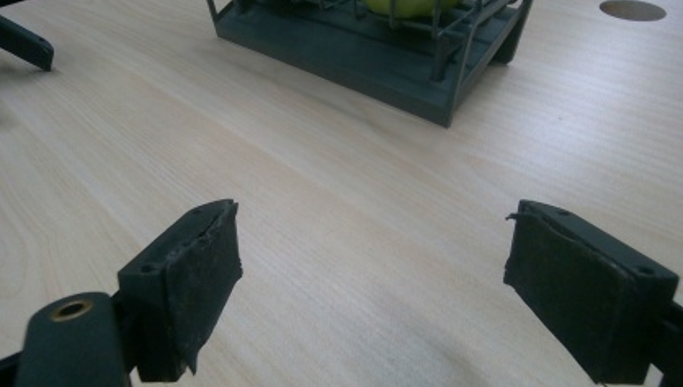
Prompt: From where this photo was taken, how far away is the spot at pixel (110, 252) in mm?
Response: Roughly 167 mm

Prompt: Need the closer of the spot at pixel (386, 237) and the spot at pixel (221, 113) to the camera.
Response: The spot at pixel (386, 237)

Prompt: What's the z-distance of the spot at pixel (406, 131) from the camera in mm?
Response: Roughly 214 mm

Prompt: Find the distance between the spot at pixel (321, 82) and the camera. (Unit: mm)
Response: Roughly 254 mm

